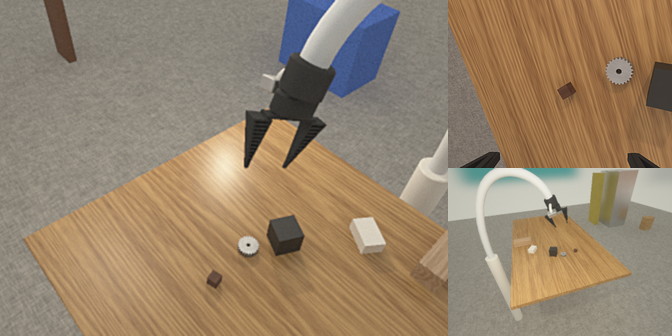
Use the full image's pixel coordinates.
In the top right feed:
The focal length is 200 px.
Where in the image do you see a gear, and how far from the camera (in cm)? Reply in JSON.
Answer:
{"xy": [622, 66], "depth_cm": 31.8}

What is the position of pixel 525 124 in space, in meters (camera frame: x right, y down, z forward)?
(-0.077, 0.093, 0.461)

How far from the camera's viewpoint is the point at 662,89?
26.2 centimetres

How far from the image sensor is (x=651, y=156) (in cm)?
35.1

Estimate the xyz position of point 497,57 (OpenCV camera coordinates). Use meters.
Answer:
(-0.134, -0.057, 0.444)

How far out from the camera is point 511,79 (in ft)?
1.455

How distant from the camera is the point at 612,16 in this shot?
0.320 meters

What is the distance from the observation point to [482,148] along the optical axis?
1964 mm

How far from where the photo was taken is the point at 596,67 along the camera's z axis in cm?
35.3

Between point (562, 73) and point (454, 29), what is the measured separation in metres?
0.283

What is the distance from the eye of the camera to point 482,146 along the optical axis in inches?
76.92

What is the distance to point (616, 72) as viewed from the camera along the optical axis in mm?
328
